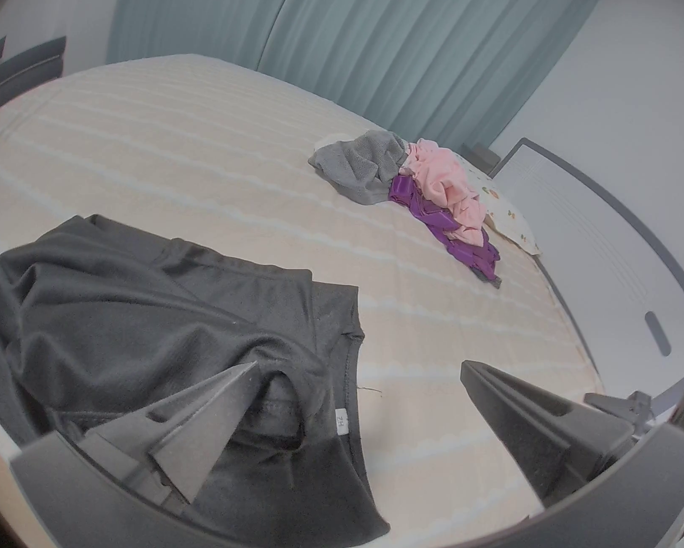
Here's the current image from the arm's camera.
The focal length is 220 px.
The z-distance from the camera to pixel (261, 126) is 0.397 metres.
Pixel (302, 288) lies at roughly 0.192 metres from the camera.
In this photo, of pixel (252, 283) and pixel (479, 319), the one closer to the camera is pixel (252, 283).
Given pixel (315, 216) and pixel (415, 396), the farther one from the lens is pixel (315, 216).
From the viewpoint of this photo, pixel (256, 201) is 0.254 metres away.
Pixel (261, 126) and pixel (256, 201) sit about 0.275 metres from each other.
